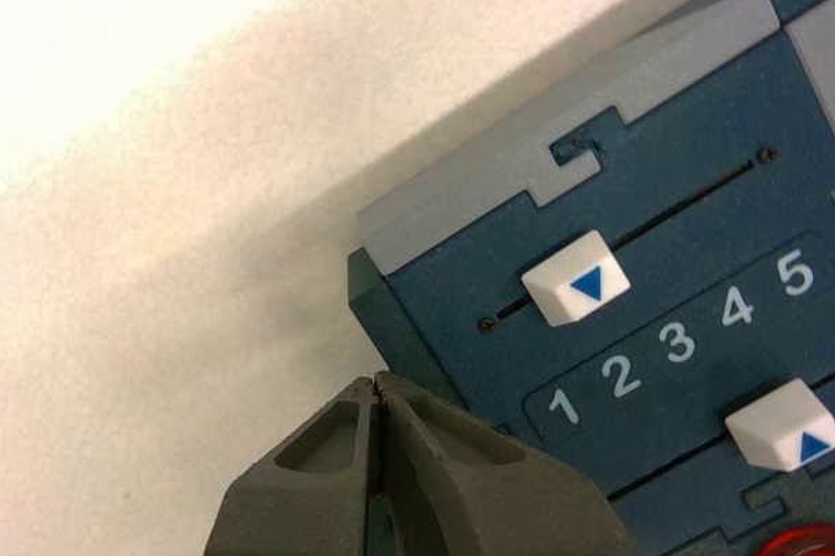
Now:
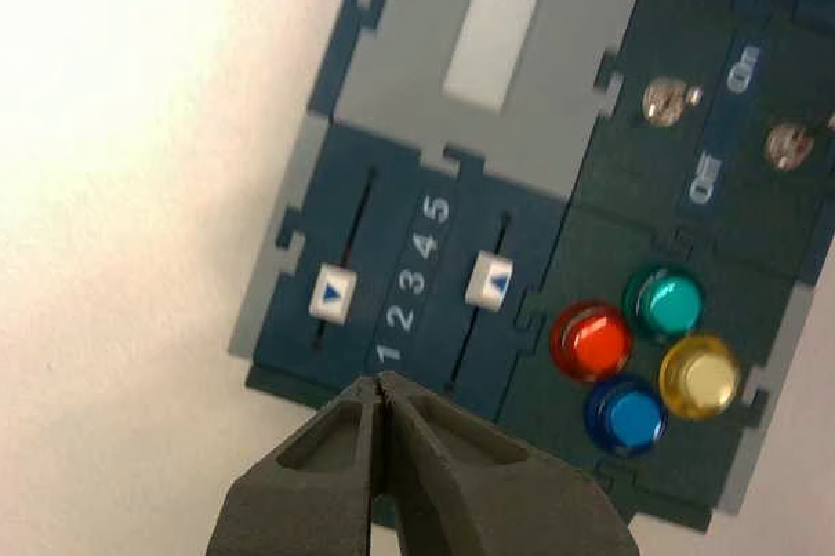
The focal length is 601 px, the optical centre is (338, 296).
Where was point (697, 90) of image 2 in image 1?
out of view
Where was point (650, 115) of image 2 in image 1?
out of view
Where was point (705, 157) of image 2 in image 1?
out of view
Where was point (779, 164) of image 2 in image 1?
out of view
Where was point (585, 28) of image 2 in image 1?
out of view
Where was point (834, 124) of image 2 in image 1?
out of view
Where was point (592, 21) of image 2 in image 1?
out of view
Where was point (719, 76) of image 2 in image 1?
out of view
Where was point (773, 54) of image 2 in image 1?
out of view
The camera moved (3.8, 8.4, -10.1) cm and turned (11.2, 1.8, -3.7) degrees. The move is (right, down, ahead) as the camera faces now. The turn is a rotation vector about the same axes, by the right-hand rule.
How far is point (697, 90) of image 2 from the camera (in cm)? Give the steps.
Same point in image 1: out of view, so can't triangulate
Depth by eye ~ 23.9 cm
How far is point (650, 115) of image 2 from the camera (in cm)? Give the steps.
Same point in image 1: out of view, so can't triangulate
Depth by eye ~ 23.8 cm
